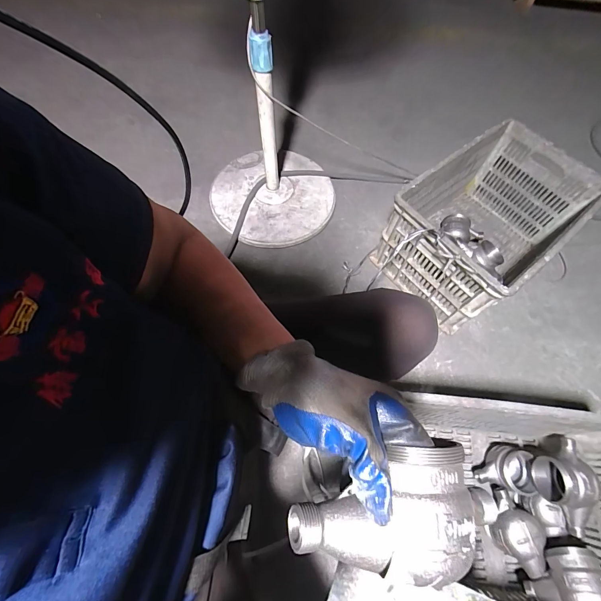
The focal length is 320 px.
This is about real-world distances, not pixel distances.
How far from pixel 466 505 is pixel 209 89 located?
4.147ft

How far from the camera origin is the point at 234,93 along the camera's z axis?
3.425ft

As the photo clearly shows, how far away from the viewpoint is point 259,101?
2.214ft

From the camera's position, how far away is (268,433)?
410 millimetres

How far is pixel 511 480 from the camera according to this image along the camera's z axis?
635 millimetres

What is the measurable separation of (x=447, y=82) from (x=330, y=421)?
143.5cm

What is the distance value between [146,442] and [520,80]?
161.8 centimetres

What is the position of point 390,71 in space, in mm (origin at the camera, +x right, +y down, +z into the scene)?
(350, -886, 1175)

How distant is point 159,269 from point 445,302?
27.46 inches

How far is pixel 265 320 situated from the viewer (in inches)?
10.35

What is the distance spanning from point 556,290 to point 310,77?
103.9 centimetres

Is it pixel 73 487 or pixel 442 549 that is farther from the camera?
pixel 442 549

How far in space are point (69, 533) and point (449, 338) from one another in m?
0.83

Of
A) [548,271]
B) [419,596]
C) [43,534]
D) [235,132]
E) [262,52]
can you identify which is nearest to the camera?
[43,534]

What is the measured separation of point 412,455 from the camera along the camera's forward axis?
0.21m

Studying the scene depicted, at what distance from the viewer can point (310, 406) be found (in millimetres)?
208

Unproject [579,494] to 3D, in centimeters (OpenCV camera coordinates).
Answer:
(49.8, 34.5, 56.4)

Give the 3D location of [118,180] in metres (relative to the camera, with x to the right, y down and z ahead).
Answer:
(-0.133, -0.088, 0.235)

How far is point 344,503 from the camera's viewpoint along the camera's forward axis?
8.40 inches

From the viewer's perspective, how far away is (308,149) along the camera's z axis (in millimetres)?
1021

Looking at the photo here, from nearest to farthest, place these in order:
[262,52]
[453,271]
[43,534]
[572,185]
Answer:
[43,534]
[262,52]
[453,271]
[572,185]

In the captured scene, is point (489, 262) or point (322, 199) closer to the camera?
point (489, 262)
